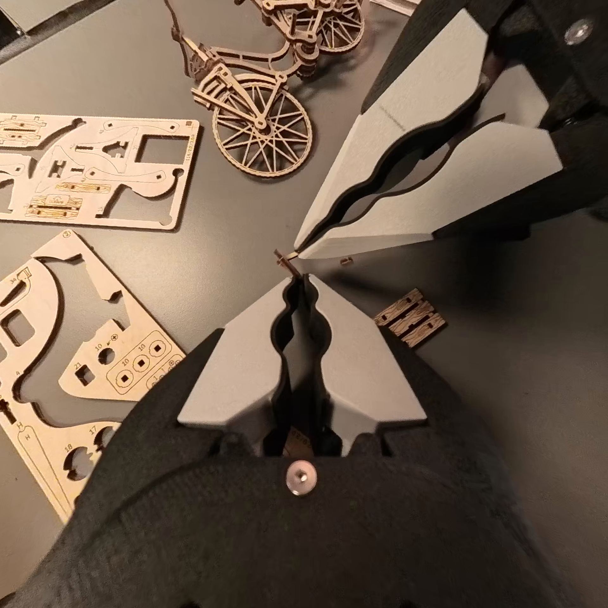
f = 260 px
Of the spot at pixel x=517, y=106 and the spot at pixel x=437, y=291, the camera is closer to the spot at pixel x=517, y=106.
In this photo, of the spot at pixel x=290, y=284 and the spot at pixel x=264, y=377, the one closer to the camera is the spot at pixel x=264, y=377.
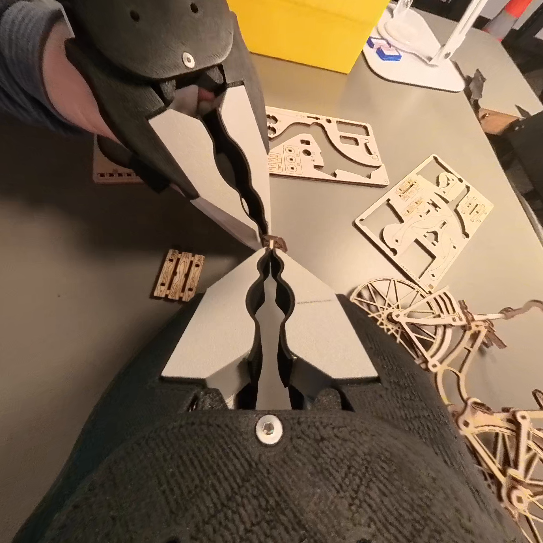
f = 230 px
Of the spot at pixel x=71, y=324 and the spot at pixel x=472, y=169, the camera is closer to the spot at pixel x=71, y=324.
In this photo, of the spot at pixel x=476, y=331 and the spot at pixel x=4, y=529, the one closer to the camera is the spot at pixel x=4, y=529.
